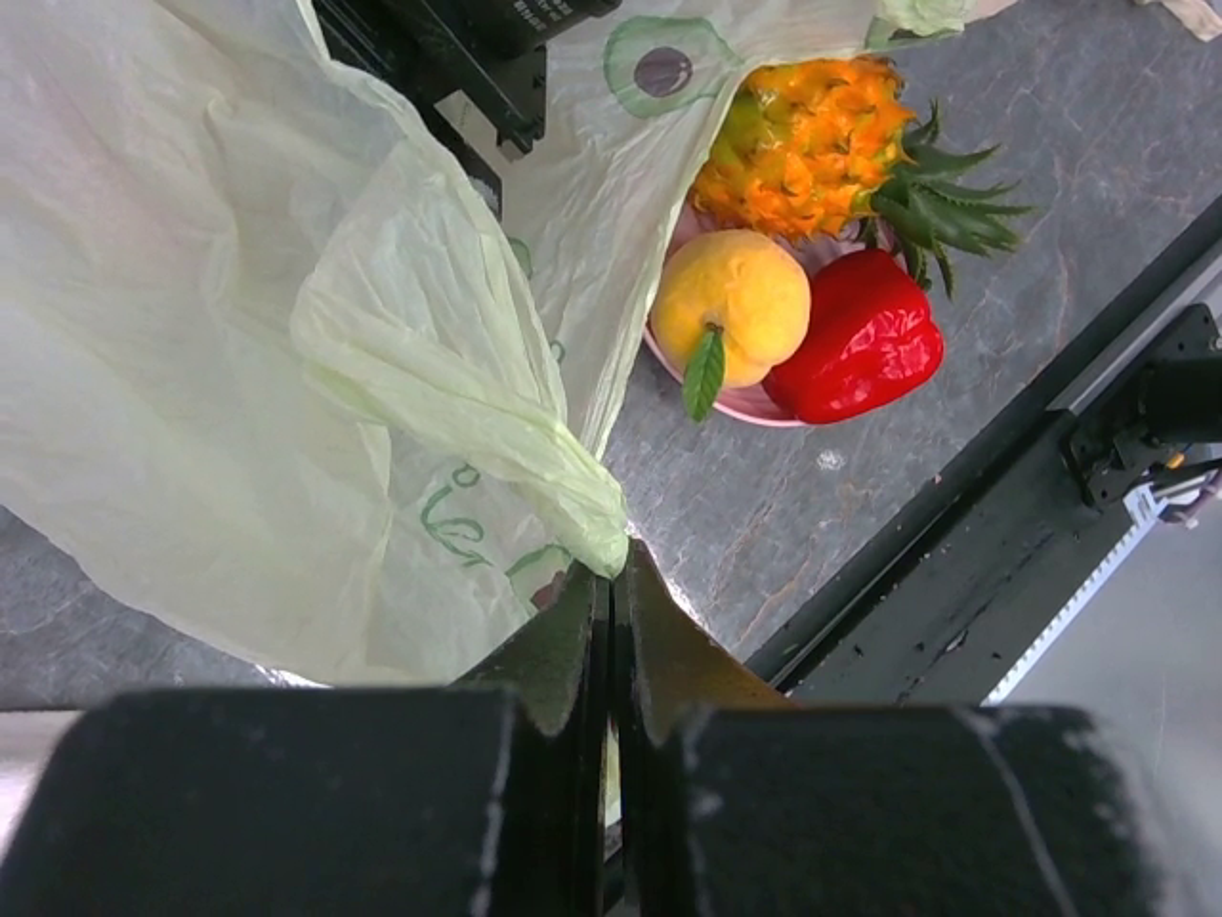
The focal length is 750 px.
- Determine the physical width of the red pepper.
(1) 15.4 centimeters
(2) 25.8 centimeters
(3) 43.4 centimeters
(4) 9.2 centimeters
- 4
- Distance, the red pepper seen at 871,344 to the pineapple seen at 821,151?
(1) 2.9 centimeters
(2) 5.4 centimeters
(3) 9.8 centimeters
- 3
